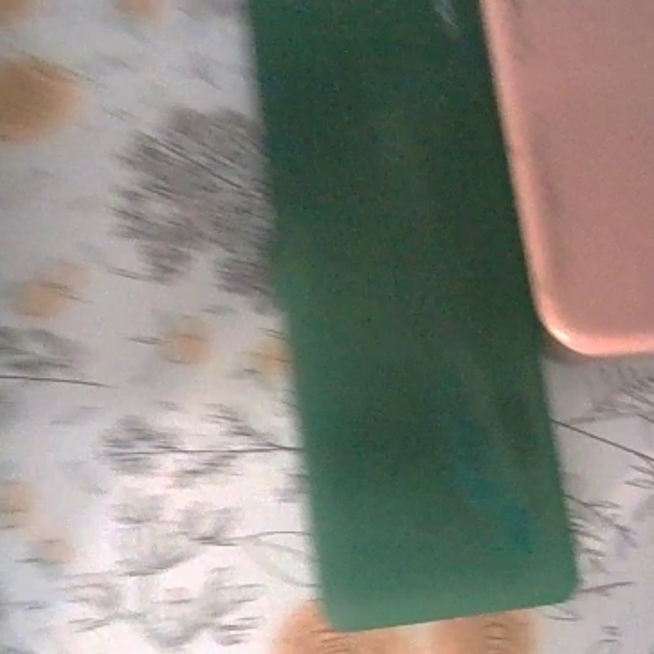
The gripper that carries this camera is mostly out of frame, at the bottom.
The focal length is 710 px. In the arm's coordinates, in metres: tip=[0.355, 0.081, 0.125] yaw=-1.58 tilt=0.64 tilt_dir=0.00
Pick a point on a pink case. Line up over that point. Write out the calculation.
Pink case: pixel (636, 168)
Spot straight below the gripper: (322, 587)
Offset right in the picture ≈ 0.088 m
Offset up in the picture ≈ 0.109 m
Picture right, in the arm's axes = (cos(yaw), sin(yaw)) = (cos(-1.58), sin(-1.58)) = (-0.009, -1.000)
Picture up, in the arm's axes = (-sin(yaw), cos(yaw)) = (1.000, -0.009)
Move = offset right × picture right + offset up × picture up = 0.088 × (-0.009, -1.000) + 0.109 × (1.000, -0.009) = (0.108, -0.089) m
New position = tip + move = (0.355, 0.081) + (0.108, -0.089) = (0.463, -0.008) m
Length of the move = √(0.108² + (-0.089)²) = 0.140 m
Lined up before the move (within 0.02 m)? 0.140 ≥ 0.02, so no
